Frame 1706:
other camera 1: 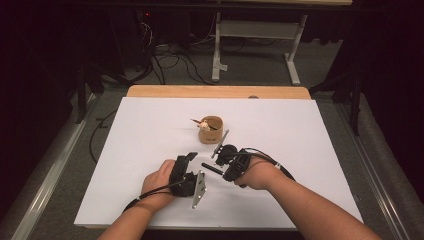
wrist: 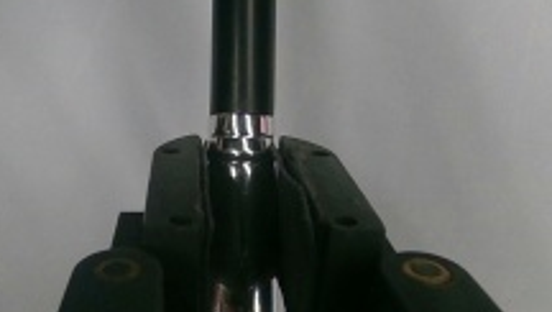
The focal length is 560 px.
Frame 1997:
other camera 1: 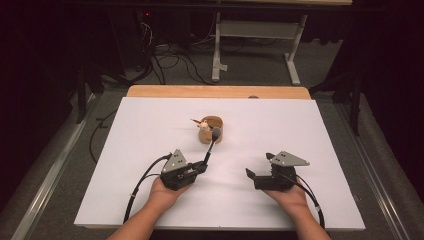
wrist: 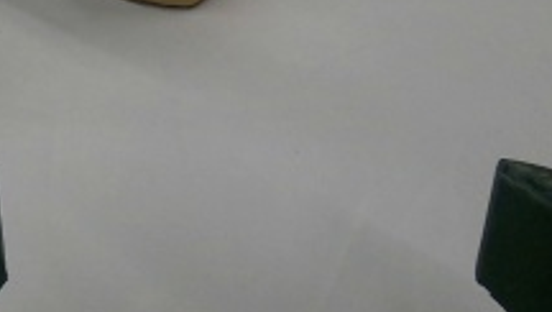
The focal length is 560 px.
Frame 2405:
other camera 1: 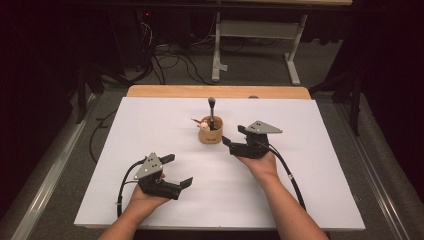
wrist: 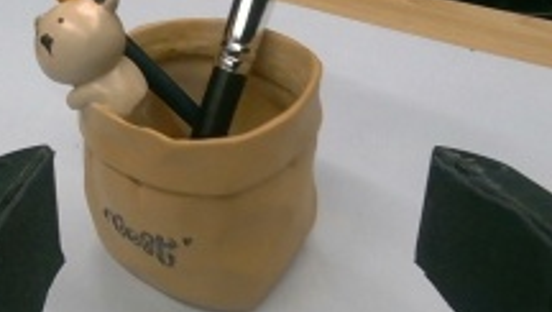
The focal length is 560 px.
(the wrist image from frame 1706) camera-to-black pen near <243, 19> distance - 88mm.
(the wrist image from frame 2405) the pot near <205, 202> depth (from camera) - 157mm.
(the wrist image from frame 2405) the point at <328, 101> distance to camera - 294mm.
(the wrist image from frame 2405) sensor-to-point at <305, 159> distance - 176mm.
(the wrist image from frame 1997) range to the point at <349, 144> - 187mm.
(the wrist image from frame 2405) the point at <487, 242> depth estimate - 89mm.
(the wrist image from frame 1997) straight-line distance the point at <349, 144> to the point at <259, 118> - 31mm.
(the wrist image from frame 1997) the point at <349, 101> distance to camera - 202mm.
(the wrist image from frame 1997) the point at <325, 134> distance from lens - 190mm.
